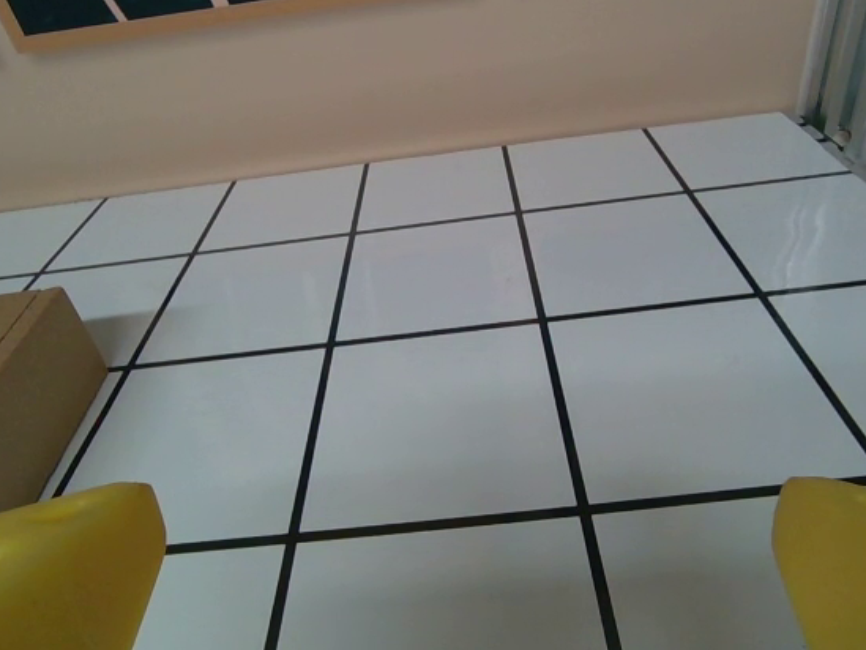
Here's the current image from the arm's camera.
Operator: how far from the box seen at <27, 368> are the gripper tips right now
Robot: It measures 9.0 inches.
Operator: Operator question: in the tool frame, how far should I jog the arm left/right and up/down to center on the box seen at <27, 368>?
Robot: You'd move 6.7 inches left and 2.6 inches down.
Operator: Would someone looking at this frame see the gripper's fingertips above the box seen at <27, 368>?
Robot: No.
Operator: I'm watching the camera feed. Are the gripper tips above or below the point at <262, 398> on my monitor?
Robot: In the picture, the gripper tips are below the point at <262, 398>.
